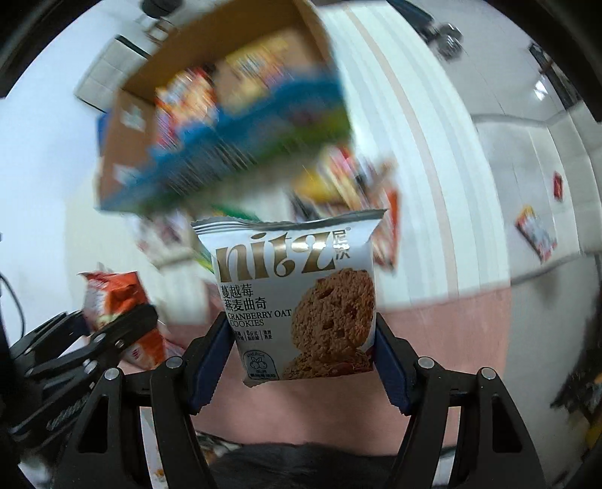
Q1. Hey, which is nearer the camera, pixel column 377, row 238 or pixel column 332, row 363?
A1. pixel column 332, row 363

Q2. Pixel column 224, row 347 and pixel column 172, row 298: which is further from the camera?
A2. pixel column 172, row 298

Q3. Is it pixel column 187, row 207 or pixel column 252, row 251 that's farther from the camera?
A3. pixel column 187, row 207

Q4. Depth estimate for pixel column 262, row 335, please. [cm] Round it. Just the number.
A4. 10

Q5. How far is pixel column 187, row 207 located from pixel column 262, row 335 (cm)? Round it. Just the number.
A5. 28

